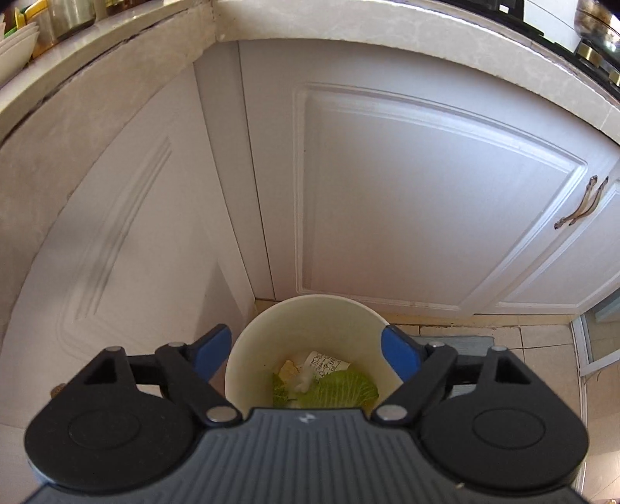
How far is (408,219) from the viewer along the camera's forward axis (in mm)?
459

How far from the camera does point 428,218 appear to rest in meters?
0.448

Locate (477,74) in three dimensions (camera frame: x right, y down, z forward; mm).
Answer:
(186, -205, 226)

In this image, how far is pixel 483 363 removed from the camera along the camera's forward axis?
0.258ft

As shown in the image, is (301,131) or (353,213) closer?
(301,131)

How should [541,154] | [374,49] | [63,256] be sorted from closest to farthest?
[63,256] < [374,49] < [541,154]

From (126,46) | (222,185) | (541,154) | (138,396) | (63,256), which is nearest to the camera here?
(138,396)

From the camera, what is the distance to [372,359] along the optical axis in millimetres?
465

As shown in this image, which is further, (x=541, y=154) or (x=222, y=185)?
(x=222, y=185)

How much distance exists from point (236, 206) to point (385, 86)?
31.5 cm

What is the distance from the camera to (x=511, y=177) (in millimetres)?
338

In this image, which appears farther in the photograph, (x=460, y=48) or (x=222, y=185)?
(x=222, y=185)

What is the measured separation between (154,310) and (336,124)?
30.1 cm

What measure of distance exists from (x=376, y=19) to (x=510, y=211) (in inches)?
14.85

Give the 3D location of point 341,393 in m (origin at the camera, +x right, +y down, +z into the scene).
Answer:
(0.064, 0.250, 0.507)

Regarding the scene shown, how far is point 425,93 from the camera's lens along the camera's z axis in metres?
0.269

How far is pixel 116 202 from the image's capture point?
0.194 meters

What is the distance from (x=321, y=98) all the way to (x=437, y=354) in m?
0.309

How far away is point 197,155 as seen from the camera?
0.338 metres

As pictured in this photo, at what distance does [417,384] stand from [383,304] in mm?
701

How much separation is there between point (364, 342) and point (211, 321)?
25.4 centimetres

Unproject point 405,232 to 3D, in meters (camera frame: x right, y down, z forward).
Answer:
(0.173, -0.051, 0.488)

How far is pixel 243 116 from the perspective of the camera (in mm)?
332
